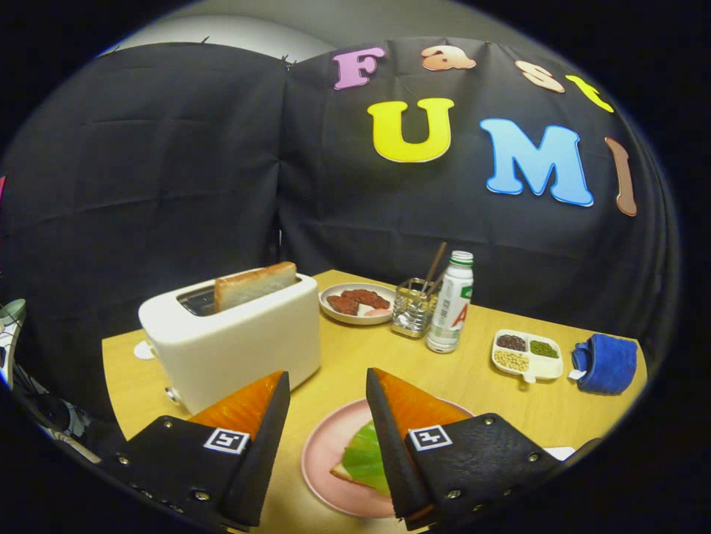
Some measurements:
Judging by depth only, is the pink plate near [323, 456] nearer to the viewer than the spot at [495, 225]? yes
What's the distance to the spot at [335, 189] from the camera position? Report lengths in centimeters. 89.8cm
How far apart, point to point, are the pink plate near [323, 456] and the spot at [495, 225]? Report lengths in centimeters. 73.0cm
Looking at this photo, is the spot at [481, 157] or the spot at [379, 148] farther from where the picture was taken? the spot at [379, 148]
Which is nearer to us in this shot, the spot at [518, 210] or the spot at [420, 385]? the spot at [420, 385]
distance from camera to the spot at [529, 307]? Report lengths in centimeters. 59.4cm
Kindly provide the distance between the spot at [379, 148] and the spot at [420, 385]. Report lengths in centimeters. 82.1cm
